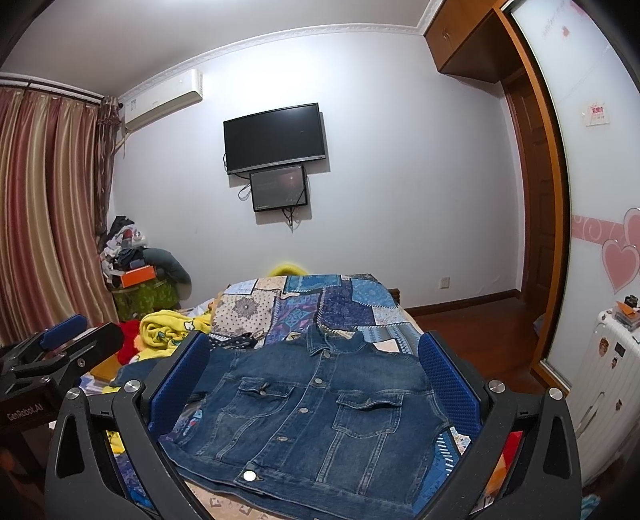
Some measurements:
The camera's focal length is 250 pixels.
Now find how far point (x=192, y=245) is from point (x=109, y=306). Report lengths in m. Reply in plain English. Straight-line distance, point (x=109, y=306) to point (x=192, y=245): 0.88 meters.
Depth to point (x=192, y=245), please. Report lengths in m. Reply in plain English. From the viewpoint of this photo, point (x=192, y=245) is 1.83 meters away.
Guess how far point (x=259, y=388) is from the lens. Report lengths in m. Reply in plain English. Point (x=259, y=388) has a depth from the camera of 0.48 meters.
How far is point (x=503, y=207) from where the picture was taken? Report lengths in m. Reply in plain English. From the lens, point (x=503, y=207) is about 1.59 meters away.
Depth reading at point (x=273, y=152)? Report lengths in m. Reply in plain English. The z-distance from the camera to point (x=273, y=152) is 1.57 meters.
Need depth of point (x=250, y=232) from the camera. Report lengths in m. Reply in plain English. The picture puts point (x=250, y=232) at a depth of 1.78 meters.
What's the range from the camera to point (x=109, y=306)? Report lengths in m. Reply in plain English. Looking through the camera, point (x=109, y=306) is about 1.42 meters away.
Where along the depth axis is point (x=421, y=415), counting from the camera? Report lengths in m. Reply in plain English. In camera coordinates, point (x=421, y=415) has a depth of 0.35 meters.
